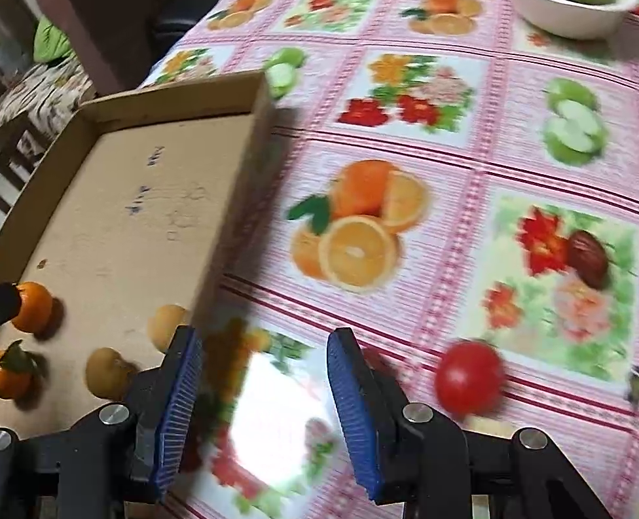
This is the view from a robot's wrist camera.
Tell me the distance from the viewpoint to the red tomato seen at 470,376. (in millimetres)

About 147 millimetres

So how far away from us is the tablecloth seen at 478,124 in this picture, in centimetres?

About 24.4 centimetres

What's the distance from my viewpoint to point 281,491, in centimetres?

About 16.2 centimetres

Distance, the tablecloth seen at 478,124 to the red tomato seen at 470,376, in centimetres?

About 17.1 centimetres

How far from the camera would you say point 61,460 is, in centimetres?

About 5.9 centimetres

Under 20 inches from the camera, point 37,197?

Yes

